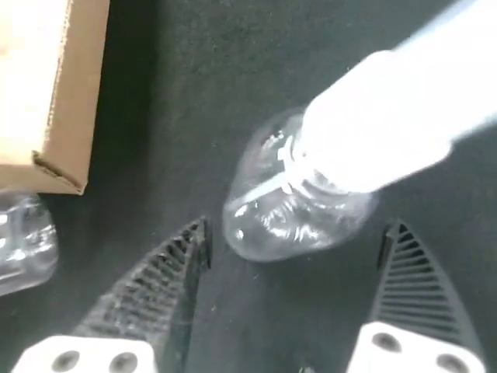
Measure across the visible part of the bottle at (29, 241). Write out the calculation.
Physical span ≈ 4.0 cm
Opposite edges: (29, 193), (29, 287)
Span in the image = 287 − 193 = 94 px
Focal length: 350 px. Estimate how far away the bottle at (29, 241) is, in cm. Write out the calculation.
Distance = focal length × physical span / span in the image = 350 × 4.0 / 94 = 14.9 cm
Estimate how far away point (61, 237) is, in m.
0.168
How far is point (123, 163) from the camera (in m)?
0.178
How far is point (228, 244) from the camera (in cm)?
17.4
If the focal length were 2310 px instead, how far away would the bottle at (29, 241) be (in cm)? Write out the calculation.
Distance = focal length × physical span / span in the image = 2310 × 4.0 / 94 = 98.3 cm
